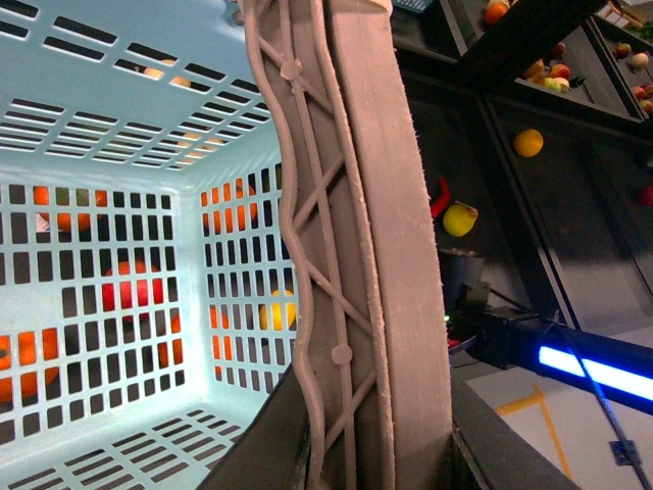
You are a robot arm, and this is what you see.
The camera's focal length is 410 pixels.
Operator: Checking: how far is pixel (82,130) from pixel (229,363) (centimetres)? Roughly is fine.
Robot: Roughly 20cm
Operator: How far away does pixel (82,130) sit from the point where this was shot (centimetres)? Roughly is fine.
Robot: Roughly 24cm
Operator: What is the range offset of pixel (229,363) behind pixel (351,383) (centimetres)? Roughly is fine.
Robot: Roughly 27cm
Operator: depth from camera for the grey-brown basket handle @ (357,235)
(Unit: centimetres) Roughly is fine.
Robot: Roughly 7cm
